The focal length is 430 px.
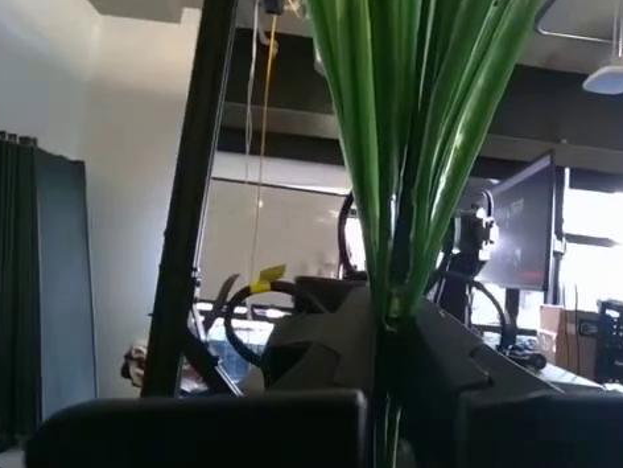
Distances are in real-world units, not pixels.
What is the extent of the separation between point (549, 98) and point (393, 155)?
382.1cm

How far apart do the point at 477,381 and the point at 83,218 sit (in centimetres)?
347.2

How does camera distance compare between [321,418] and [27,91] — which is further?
[27,91]

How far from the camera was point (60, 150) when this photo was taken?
121.74 inches

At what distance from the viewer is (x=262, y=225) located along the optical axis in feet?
10.908

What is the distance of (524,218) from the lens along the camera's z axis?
1.046 m

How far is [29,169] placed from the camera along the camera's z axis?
2.695 meters

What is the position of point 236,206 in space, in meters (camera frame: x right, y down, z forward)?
(-0.556, -0.207, 3.336)

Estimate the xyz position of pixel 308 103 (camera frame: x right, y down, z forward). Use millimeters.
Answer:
(-16, -1000, 3316)

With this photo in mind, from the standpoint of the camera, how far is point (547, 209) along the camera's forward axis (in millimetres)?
928

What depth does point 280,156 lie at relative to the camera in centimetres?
338.1

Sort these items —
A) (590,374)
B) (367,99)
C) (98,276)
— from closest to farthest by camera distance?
(367,99)
(590,374)
(98,276)

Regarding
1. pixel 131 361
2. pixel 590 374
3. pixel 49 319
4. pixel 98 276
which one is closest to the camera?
pixel 590 374

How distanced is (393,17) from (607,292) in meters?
3.833

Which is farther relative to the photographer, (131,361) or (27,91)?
(27,91)

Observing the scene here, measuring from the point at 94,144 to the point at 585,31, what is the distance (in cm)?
369.4

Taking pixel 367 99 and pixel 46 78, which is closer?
pixel 367 99

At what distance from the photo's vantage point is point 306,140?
11.133 ft

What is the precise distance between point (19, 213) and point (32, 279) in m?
0.398

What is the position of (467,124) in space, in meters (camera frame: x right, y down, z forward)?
(0.037, -0.026, 0.097)

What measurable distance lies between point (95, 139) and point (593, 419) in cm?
366.7

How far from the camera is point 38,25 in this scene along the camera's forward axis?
2.869m

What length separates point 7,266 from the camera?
263.9cm
